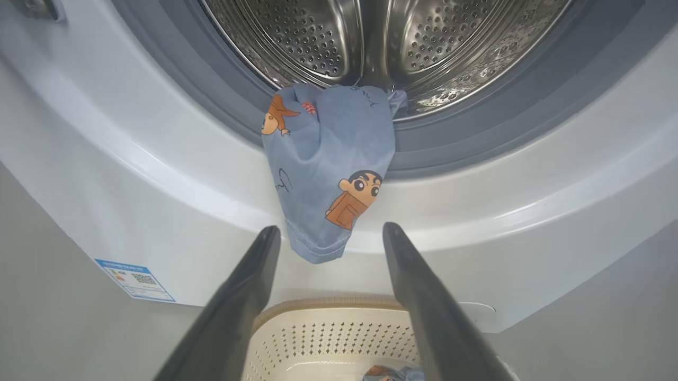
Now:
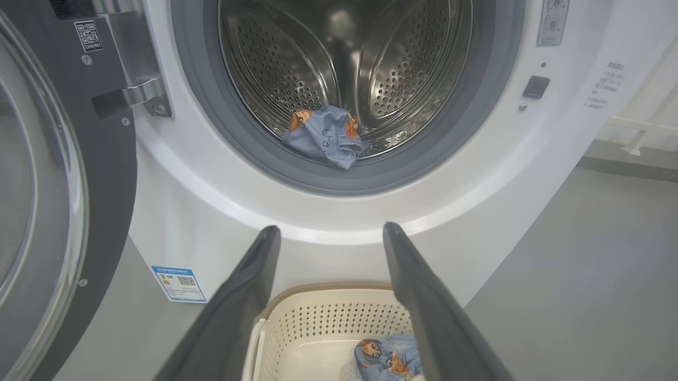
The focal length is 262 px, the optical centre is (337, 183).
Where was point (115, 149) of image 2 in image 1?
out of view
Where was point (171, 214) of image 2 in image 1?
[97, 193]
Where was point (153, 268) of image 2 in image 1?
[98, 261]
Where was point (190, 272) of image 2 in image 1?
[146, 270]
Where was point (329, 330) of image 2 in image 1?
[331, 349]
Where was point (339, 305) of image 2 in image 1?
[346, 324]
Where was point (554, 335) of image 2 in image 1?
[608, 364]
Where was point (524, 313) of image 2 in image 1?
[573, 334]
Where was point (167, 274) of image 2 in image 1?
[117, 270]
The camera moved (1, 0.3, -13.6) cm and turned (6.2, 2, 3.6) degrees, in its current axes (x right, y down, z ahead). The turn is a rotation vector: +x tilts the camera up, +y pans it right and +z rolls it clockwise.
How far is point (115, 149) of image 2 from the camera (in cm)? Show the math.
Same point in image 1: out of view, so can't triangulate
Depth ≈ 22.5 cm
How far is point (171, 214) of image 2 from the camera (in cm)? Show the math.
Same point in image 1: (97, 193)
Lens distortion: too large to triangulate
Depth ≈ 33.8 cm
